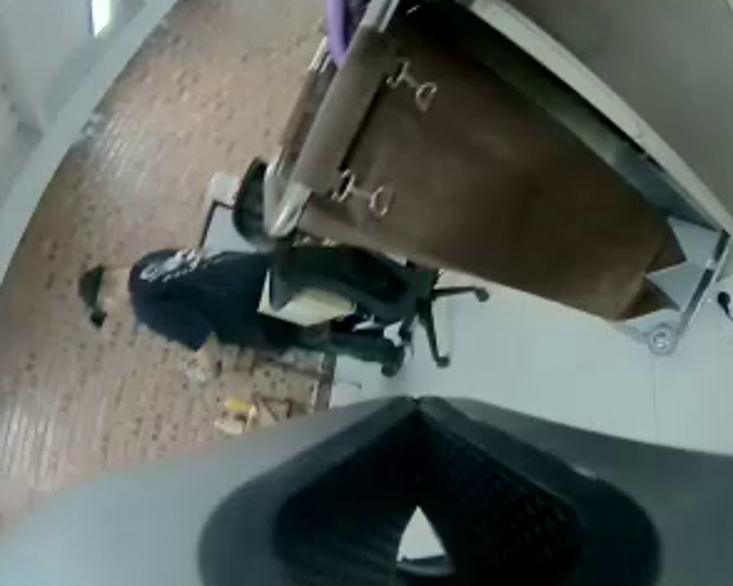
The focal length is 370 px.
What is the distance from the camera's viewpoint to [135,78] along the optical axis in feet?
10.037

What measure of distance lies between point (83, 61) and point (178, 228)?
194.1cm

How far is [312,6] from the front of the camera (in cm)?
398.1

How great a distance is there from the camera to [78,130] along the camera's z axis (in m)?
2.833

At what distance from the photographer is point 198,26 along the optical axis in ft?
10.940

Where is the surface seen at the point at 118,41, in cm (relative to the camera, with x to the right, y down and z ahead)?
(-261.2, -235.7, 296.7)

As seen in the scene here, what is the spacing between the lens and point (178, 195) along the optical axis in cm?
322.9

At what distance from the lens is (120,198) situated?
3.008 m

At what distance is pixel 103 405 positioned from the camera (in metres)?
2.874

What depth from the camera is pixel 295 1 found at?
12.711ft

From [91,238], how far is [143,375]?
121.1 cm

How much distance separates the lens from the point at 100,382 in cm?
288.2

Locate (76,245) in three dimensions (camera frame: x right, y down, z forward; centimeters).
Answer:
(-244.9, -28.8, 283.7)

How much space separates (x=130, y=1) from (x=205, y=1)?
0.839m

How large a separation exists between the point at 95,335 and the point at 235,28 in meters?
3.419

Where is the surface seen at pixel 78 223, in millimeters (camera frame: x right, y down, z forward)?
(-2464, -478, 2849)
